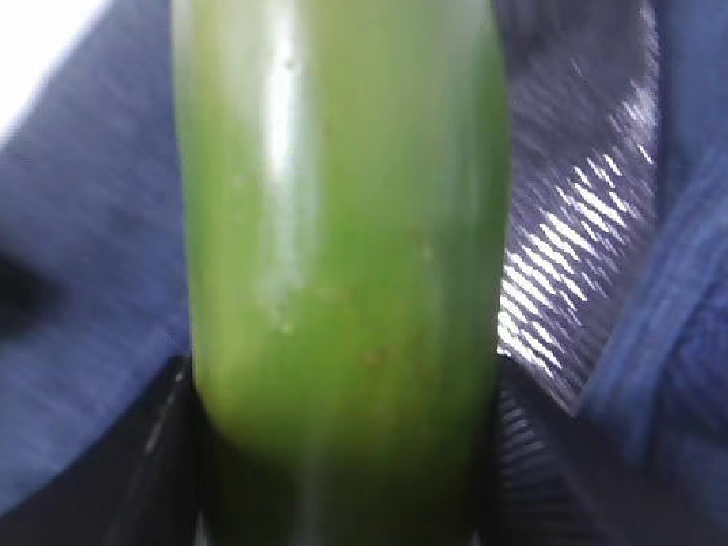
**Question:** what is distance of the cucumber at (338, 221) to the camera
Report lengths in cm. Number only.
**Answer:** 8.1

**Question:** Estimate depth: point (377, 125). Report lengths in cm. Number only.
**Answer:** 7.8

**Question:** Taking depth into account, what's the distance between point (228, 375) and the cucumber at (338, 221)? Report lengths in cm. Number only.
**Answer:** 2.8

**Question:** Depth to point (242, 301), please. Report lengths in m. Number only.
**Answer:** 0.088

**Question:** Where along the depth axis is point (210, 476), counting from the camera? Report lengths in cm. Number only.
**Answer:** 10.3

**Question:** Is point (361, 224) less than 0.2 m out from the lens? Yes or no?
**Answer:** yes

